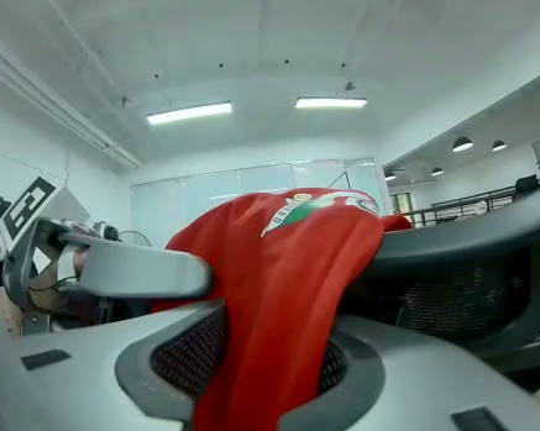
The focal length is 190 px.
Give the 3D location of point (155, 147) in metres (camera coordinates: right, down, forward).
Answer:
(-2.461, -1.473, 3.420)

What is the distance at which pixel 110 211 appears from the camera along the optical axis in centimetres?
277.7

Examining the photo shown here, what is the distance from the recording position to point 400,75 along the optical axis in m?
2.981

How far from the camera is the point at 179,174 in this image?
347.6 centimetres

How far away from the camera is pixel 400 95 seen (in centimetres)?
317.1

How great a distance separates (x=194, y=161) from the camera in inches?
140.00

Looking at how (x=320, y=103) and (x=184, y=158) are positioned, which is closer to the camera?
(x=320, y=103)

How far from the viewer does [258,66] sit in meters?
2.684

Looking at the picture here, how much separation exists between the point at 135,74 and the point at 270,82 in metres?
2.334

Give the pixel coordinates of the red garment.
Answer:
(286,261)

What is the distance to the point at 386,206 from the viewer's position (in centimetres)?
420.2

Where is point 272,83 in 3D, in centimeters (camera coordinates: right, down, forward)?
(8.9, -237.1, 291.7)

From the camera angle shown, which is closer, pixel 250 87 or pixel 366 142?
pixel 250 87

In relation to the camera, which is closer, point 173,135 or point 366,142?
point 173,135

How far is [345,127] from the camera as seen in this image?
4.184m

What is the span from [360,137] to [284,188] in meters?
2.412

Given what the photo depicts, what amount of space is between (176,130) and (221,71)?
1.589m

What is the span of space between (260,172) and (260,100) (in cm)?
145.9
